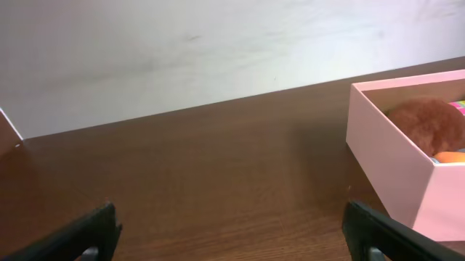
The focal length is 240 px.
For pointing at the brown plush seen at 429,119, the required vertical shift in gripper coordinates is down.
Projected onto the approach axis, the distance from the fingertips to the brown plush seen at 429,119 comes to 19.7 centimetres.
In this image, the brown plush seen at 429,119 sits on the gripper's right.
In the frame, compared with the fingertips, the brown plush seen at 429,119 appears higher.
